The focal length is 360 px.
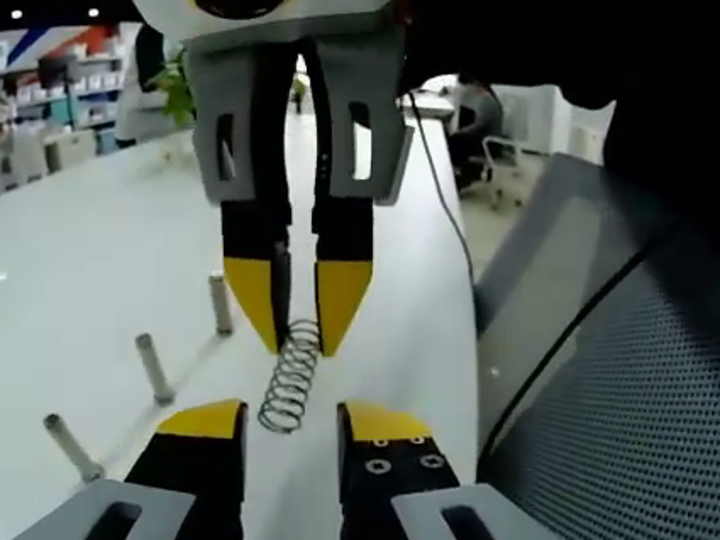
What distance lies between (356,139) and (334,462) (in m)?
0.179

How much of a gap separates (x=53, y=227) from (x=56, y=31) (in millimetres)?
4978

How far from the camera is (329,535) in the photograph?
0.152 metres

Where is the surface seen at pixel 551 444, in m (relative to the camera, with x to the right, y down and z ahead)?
(0.114, 0.102, 0.169)

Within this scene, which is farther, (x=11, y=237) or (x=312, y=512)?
(x=11, y=237)

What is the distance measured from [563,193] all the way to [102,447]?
1.355ft

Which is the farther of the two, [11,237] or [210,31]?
[11,237]

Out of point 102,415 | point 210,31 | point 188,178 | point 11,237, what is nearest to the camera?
point 210,31

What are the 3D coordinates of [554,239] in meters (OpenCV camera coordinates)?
(0.173, -0.022, 0.282)

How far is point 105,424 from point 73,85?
4432 millimetres

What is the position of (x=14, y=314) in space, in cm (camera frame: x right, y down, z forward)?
(-37.4, 6.3, 25.5)

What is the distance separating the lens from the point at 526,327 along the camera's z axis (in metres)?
0.271

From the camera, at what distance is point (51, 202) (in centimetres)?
58.0

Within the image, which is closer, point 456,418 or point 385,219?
point 456,418

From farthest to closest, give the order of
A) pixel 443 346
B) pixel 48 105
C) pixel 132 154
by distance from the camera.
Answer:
pixel 48 105, pixel 132 154, pixel 443 346

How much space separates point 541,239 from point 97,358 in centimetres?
40.6

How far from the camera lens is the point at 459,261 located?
0.427 m

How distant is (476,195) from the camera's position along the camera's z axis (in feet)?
10.651

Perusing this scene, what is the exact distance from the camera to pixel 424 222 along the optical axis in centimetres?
52.9

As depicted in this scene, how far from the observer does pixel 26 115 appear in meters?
2.377

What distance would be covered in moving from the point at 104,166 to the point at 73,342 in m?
0.912

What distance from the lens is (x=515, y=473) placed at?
0.596 feet

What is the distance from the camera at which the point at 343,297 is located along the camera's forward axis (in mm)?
134
